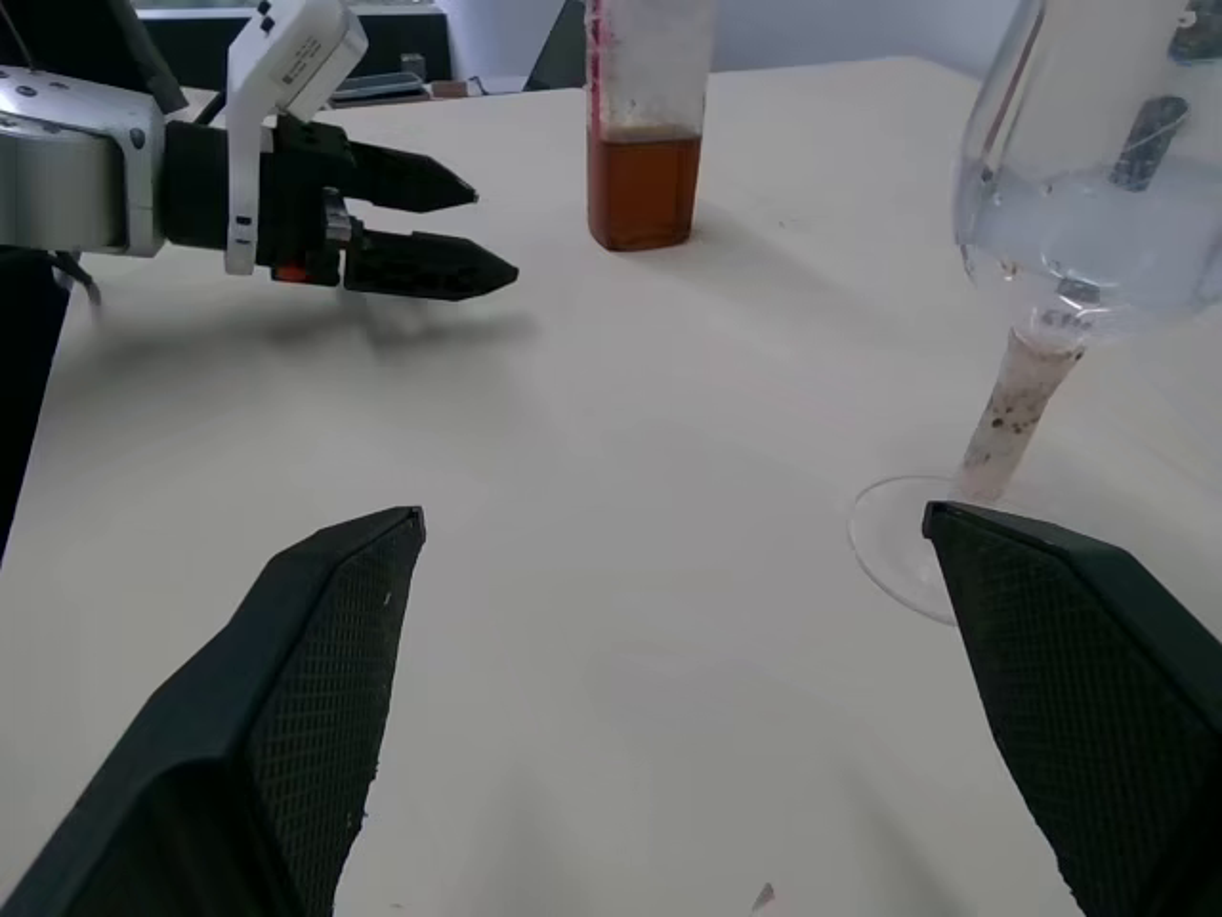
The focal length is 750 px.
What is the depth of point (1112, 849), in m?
0.067
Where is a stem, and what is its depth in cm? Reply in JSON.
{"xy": [1033, 373], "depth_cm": 19.6}
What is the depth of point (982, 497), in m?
0.234
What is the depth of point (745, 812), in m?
0.186
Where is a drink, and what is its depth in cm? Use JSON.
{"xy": [642, 176], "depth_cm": 40.6}
